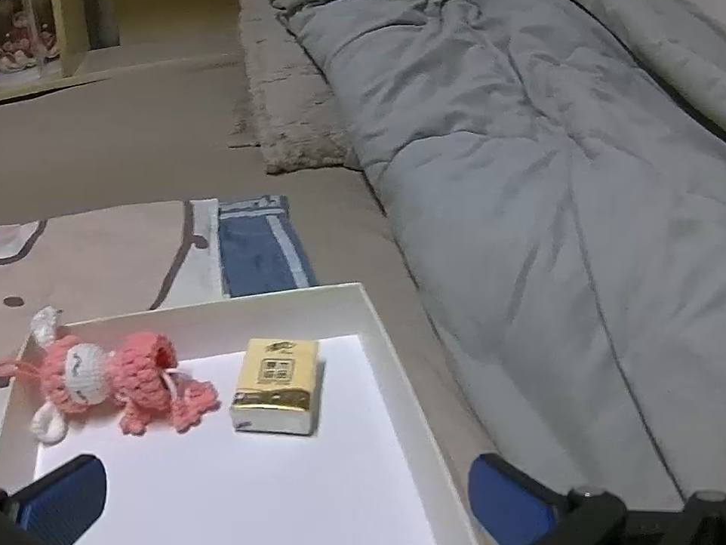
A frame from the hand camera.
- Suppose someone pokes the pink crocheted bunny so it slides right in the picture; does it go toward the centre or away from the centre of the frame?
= toward the centre
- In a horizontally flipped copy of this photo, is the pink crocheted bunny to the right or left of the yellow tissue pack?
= right
